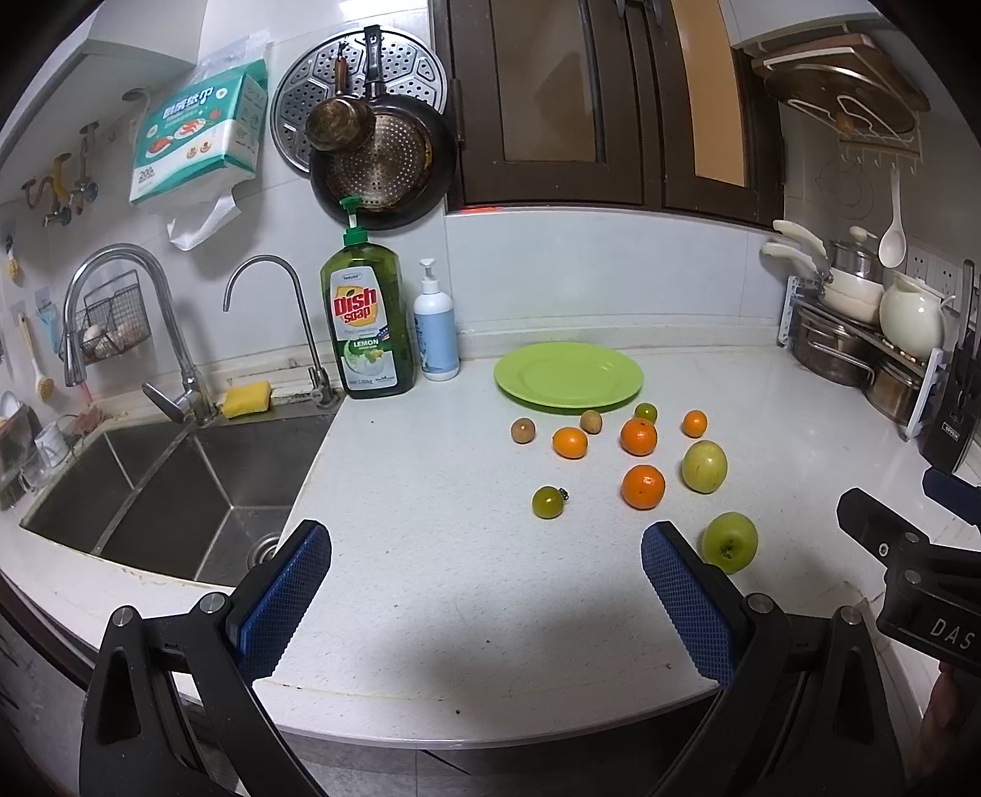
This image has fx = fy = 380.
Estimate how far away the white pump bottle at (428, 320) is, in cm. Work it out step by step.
Real size ≈ 5.9 cm
Edge pixels: (414, 322), (454, 317)
Size in the image = √((454 − 414)² + (322 − 317)²) = 40 px
Depth = focal length × real size ÷ size in the image = 380 × 5.9 ÷ 40 = 56.0 cm
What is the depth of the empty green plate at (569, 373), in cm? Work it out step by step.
Real size ≈ 22.0 cm
Edge pixels: (493, 377), (644, 377)
Size in the image = 644 − 493 = 151 px
Depth = focal length × real size ÷ size in the image = 380 × 22.0 ÷ 151 = 55.4 cm
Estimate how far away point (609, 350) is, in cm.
59.6
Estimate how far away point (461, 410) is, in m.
0.50
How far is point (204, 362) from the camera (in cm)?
61.5
